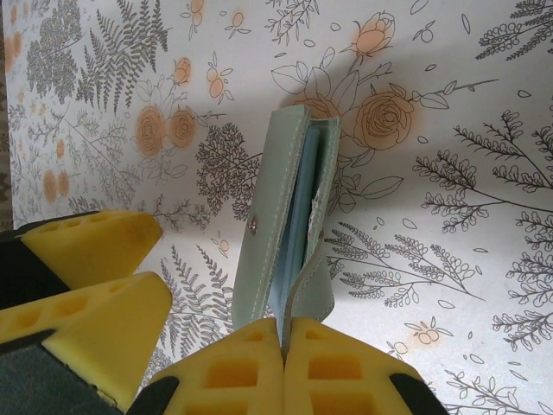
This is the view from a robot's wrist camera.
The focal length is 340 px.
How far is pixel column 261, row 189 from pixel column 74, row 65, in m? 0.320
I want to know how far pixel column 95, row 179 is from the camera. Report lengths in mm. 325
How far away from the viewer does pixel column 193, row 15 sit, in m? 0.227
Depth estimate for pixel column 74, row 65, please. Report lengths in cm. 33.9
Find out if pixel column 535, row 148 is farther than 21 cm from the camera no
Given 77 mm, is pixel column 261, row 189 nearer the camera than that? no
